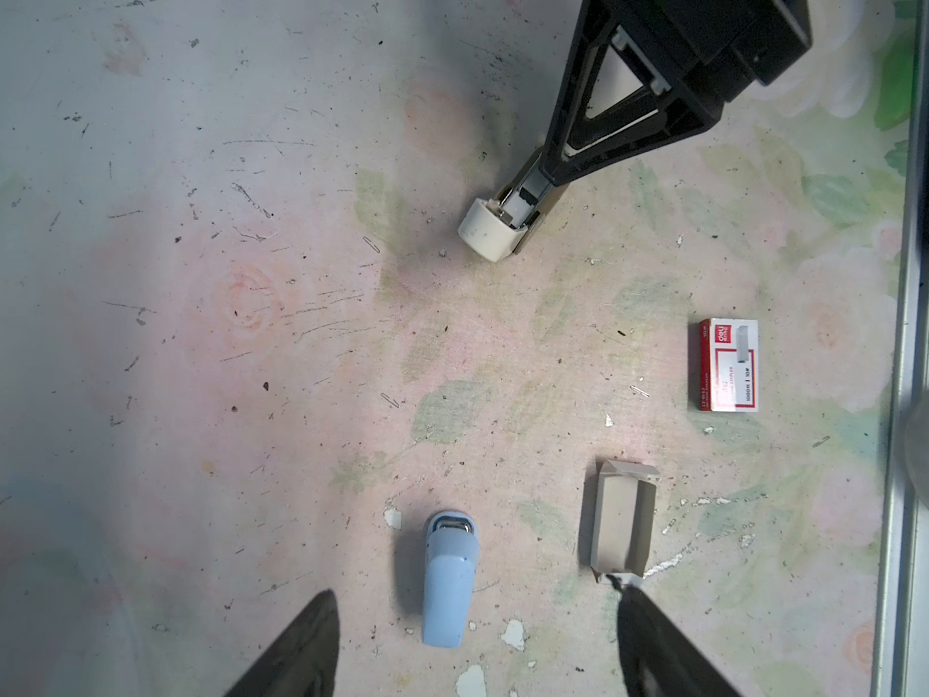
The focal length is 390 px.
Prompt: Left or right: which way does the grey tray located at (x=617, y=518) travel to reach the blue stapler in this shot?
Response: left

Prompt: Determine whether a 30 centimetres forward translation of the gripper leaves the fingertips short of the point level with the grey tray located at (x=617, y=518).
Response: no

